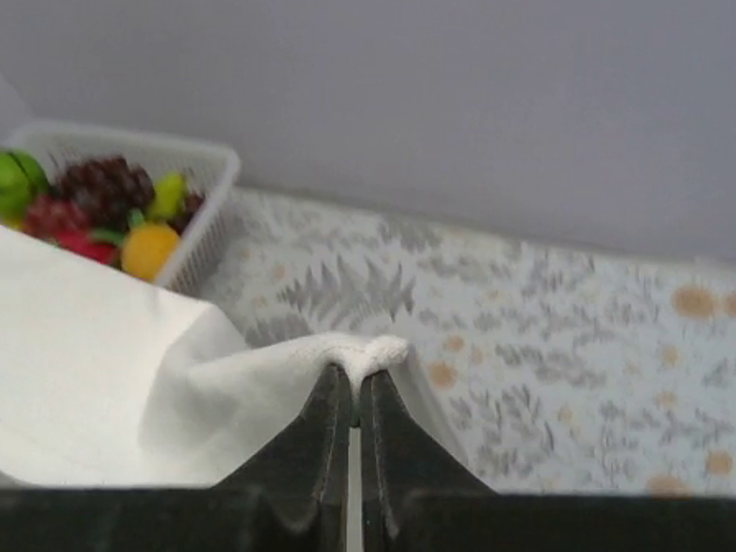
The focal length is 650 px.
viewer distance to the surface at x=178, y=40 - 710 millimeters
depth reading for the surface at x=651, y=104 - 553 millimeters
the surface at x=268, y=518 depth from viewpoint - 38 millimeters
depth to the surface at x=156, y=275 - 646 millimeters
